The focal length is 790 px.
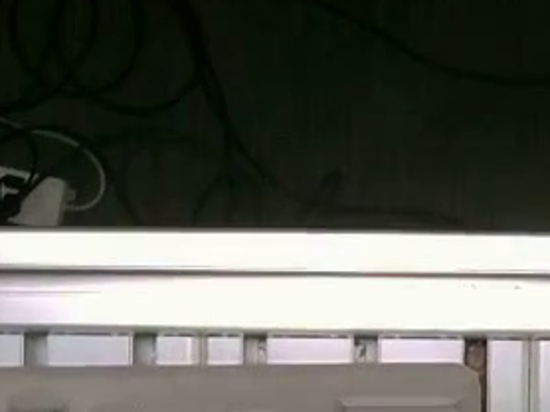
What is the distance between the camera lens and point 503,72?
111.3cm

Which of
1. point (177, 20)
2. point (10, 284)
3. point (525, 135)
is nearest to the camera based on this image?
point (10, 284)

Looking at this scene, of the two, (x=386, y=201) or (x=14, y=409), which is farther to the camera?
(x=386, y=201)

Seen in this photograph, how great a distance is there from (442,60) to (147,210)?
0.47 metres

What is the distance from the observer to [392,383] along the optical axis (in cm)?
26.6

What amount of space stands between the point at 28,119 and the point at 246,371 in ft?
3.25

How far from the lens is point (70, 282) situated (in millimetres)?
292

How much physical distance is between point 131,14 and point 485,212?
1.897 feet

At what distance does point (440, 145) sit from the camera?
1113mm

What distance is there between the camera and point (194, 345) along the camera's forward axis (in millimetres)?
282

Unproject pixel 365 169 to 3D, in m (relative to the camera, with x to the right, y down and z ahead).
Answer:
(0.129, -0.051, 1.121)

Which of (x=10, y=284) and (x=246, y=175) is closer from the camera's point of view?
(x=10, y=284)

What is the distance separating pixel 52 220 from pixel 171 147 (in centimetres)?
19.4

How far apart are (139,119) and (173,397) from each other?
92.5 cm

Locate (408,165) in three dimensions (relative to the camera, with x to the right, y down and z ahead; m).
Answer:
(0.191, -0.057, 1.115)

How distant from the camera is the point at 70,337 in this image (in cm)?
28.7

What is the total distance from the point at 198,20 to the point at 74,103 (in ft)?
0.70

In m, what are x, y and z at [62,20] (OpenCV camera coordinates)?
(-0.299, -0.260, 1.195)

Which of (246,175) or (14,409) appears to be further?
(246,175)

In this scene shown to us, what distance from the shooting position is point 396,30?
1134mm

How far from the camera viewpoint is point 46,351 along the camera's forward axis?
0.29 meters

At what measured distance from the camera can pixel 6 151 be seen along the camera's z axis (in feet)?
3.88

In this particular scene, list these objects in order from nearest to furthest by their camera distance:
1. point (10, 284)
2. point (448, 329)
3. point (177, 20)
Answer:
point (448, 329)
point (10, 284)
point (177, 20)
